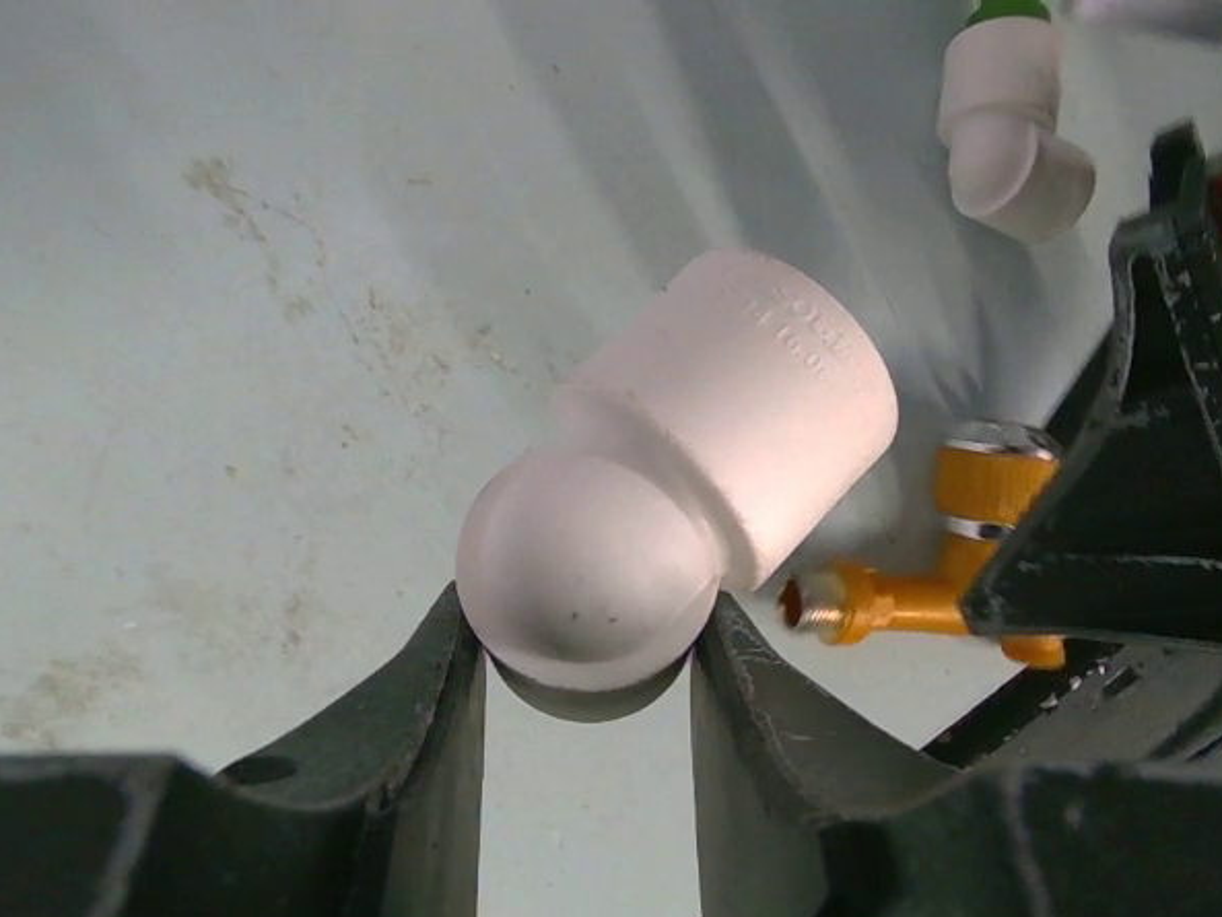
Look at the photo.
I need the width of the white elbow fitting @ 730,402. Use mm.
34 mm
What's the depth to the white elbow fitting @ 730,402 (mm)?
103 mm
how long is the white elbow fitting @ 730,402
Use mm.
60 mm
